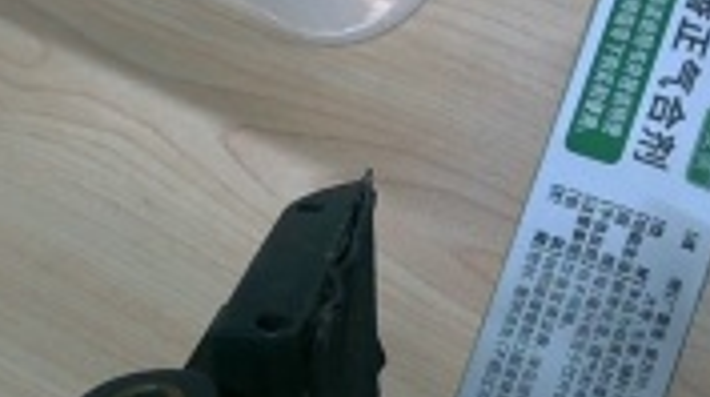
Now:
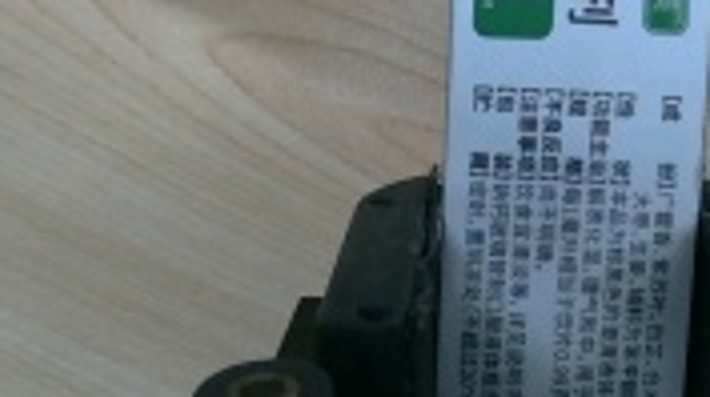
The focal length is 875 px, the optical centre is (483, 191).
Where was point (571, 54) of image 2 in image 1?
[629, 180]
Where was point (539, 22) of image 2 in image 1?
[612, 152]
